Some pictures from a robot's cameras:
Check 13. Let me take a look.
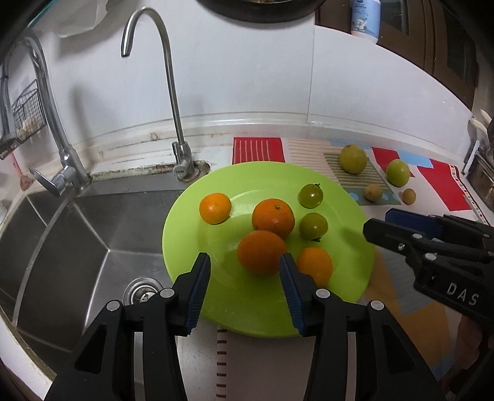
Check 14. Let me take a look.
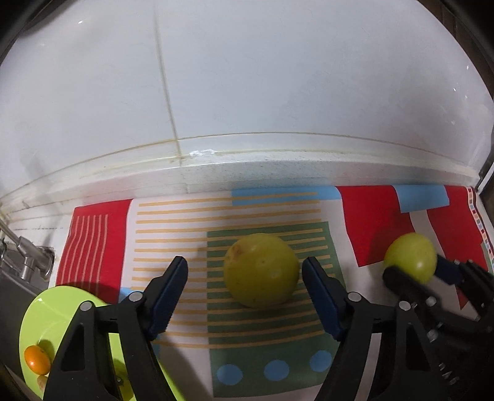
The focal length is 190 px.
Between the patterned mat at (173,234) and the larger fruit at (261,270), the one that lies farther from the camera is the patterned mat.
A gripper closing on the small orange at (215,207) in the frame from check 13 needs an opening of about 34mm.
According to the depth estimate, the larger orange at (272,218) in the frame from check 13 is 168mm from the camera.
